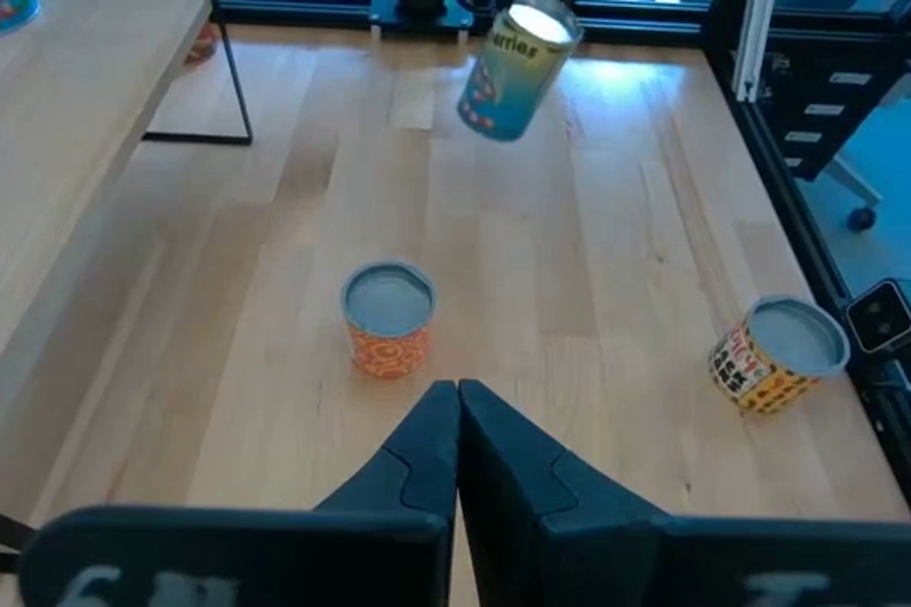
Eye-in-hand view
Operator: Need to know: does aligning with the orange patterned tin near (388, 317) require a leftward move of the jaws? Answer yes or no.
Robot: Yes
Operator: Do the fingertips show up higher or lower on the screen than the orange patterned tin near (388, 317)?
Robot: Lower
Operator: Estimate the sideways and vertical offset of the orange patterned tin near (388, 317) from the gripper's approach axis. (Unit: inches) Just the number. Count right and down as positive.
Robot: (-0.8, 3.1)
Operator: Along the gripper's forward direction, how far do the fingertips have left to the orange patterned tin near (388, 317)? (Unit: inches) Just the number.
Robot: 10.0
